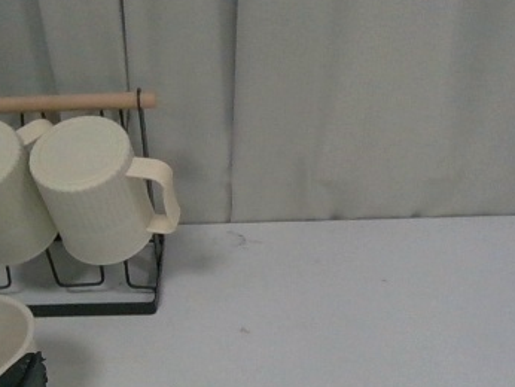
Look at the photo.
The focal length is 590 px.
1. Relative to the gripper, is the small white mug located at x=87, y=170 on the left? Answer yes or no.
Yes
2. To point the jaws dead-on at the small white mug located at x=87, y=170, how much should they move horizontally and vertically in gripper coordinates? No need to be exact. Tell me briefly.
Shift 4 in to the left and 4 in down.
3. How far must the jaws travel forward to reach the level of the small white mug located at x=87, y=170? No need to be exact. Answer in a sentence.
The approach depth from the fingertips to the small white mug located at x=87, y=170 is about 12 in.
